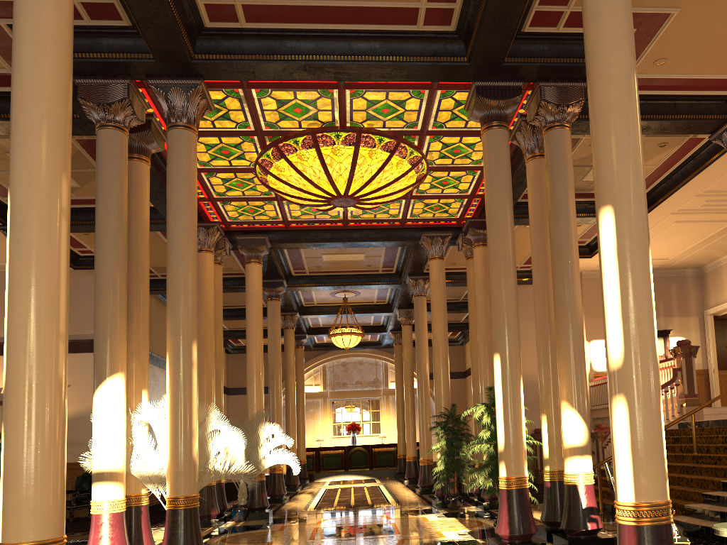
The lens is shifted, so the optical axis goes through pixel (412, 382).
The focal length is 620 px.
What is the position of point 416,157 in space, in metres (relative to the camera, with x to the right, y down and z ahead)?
(0.02, -3.69, 10.11)

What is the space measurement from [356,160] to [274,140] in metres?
1.32

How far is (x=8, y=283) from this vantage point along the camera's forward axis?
3.84 meters

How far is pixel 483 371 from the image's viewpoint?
12.5 meters

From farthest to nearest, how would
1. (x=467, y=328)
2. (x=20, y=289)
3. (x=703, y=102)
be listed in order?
(x=467, y=328)
(x=703, y=102)
(x=20, y=289)

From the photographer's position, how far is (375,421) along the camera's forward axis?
95.7 feet

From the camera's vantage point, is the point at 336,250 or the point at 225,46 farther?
the point at 336,250

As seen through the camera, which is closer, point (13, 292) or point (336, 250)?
point (13, 292)

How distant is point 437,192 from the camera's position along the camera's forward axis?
1196 cm

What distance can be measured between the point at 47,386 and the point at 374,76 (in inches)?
221

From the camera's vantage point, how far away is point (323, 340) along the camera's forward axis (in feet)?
91.8

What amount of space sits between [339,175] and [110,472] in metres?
5.65

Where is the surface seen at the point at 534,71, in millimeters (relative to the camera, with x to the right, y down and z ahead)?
(1469, -3859, 7652)

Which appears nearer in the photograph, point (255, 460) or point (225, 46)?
point (225, 46)

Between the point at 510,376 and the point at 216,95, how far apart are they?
5.48 metres

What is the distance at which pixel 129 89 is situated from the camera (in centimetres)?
736

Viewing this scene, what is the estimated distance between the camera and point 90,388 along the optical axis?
15.1m

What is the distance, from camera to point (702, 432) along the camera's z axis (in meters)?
11.7

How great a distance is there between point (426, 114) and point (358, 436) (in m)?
21.3

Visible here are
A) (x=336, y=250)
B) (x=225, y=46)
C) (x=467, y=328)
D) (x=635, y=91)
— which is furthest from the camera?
(x=467, y=328)

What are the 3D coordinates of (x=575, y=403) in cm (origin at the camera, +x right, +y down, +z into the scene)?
(202, 26, 761)

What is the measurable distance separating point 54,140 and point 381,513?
9.59 meters

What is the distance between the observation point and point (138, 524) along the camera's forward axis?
7782mm
